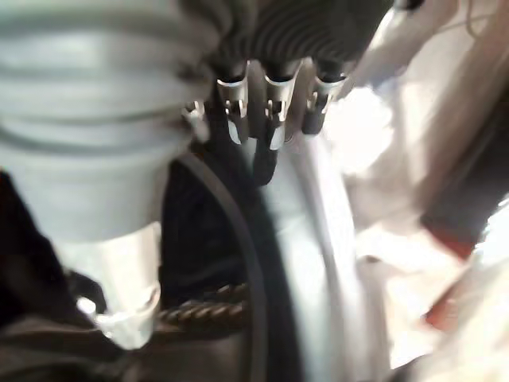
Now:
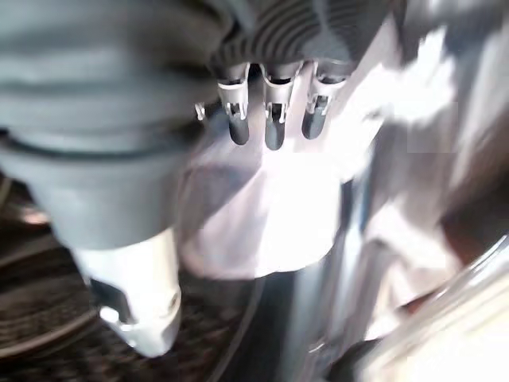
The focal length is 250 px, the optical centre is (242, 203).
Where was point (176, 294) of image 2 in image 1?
on the gripper
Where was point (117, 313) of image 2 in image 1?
on the gripper
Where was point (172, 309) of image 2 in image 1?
on the gripper
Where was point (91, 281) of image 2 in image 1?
on the gripper
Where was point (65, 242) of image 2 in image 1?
on the gripper
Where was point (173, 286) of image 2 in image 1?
on the gripper
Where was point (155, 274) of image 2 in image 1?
on the gripper
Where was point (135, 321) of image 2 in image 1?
on the gripper
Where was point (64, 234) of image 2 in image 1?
on the gripper
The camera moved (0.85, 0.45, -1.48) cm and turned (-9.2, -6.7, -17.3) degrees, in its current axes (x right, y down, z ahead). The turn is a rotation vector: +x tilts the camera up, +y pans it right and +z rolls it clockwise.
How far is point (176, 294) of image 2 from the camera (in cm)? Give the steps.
Match in image 1: it moves with the camera, so can't triangulate
Depth ≈ 8.9 cm
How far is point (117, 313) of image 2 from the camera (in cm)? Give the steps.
Match in image 1: it moves with the camera, so can't triangulate
Depth ≈ 8.3 cm
